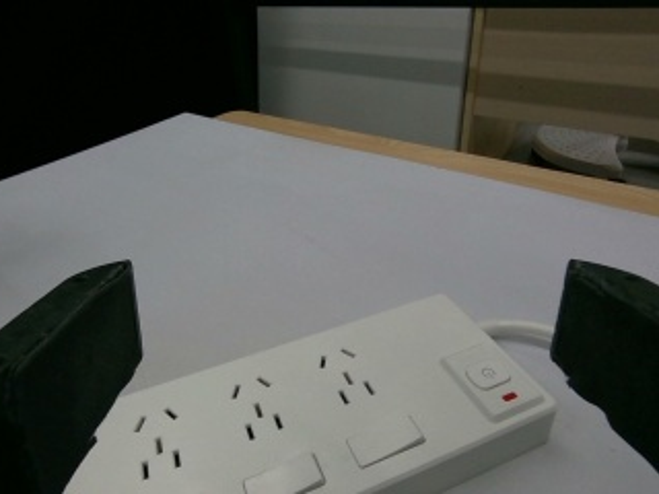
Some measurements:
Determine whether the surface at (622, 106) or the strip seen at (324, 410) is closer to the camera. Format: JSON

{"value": "strip seen at (324, 410)"}

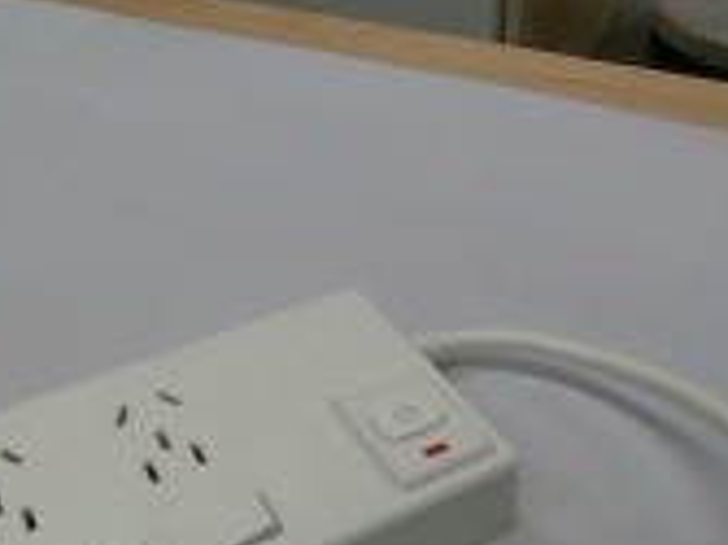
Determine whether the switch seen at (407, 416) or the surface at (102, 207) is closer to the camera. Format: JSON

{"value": "switch seen at (407, 416)"}

